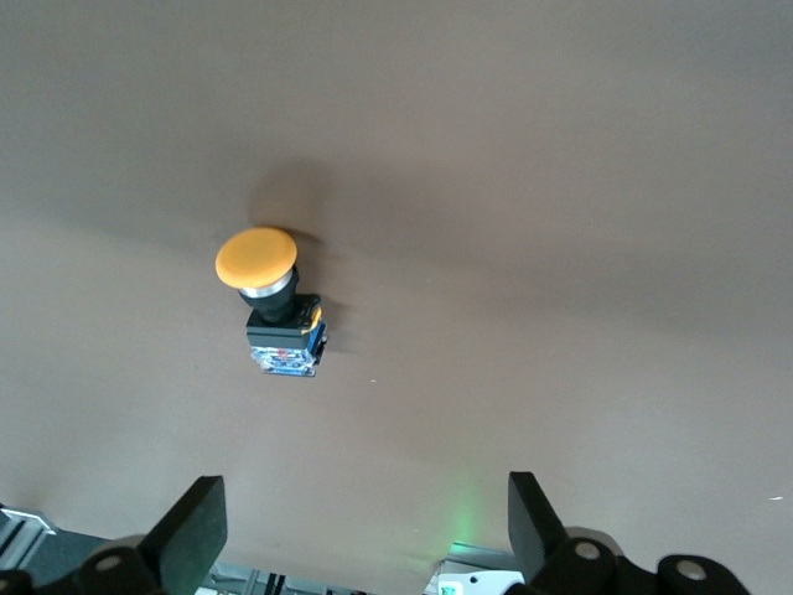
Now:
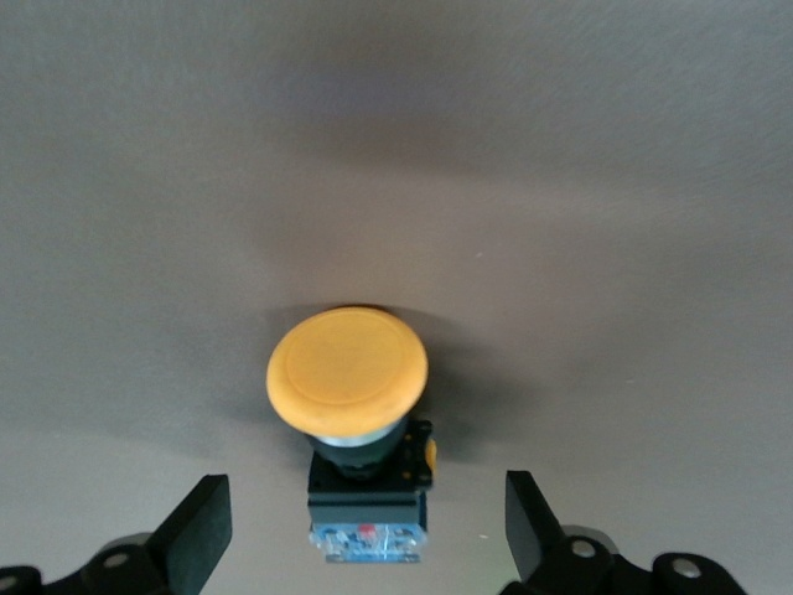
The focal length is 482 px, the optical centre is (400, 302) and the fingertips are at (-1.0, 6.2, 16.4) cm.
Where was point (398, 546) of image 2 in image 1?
[300, 364]
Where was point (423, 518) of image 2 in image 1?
[311, 350]
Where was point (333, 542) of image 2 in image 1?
[265, 360]
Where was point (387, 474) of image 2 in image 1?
[289, 320]
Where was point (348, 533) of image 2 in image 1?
[272, 354]
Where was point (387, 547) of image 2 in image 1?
[294, 365]
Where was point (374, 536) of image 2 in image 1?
[286, 357]
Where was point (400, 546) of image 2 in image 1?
[301, 365]
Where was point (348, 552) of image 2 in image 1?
[274, 367]
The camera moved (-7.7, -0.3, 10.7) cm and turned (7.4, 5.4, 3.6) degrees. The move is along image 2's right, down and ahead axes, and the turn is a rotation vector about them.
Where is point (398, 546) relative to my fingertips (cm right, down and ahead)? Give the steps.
Match in image 1: (300, 364)
Lens distortion: small
With the camera's turn undone = (300, 364) rotated by (-7.4, -5.4, -3.6) degrees = (254, 439)
Parallax in x = 254 - 398 = -144 px
Pixels from centre = 254 - 400 = -146 px
Depth = (focal length * move right - pixels from centre * move ahead) / parallax = (482 * (-7.7) - (-146) * 10.7) / (-144) = (-3711.4 - (-1562.2)) / (-144) = -2149.2 / (-144) = 14.9 cm
Right of the camera = (x - centre x) * depth / focal length = (398 - 400) * 14.9 / 482 = -0.1 cm
Down from the camera = (y - centre y) * depth / focal length = (546 - 302) * 14.9 / 482 = 7.5 cm
From the fingertips = (right, down, depth) - fingertips = (-0.1, 7.5, 14.9) - (-1.0, 6.2, 16.4) = (0.9, 1.3, -1.5) cm
Between the fingers? maybe
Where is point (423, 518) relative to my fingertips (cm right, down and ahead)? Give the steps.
Match in image 1: (311, 350)
Lens distortion: small
With the camera's turn undone = (311, 350) rotated by (-7.4, -5.4, -3.6) degrees = (266, 423)
Parallax in x = 266 - 423 = -157 px
Pixels from centre = 266 - 400 = -134 px
Depth = (focal length * move right - pixels from centre * move ahead) / parallax = (482 * (-7.7) - (-134) * 10.7) / (-157) = (-3711.4 - (-1433.8)) / (-157) = -2277.6 / (-157) = 14.5 cm
Right of the camera = (x - centre x) * depth / focal length = (423 - 400) * 14.5 / 482 = 0.7 cm
Down from the camera = (y - centre y) * depth / focal length = (518 - 302) * 14.5 / 482 = 6.5 cm
From the fingertips = (right, down, depth) - fingertips = (0.7, 6.5, 14.5) - (-1.0, 6.2, 16.4) = (1.7, 0.3, -1.9) cm
Between the fingers? yes
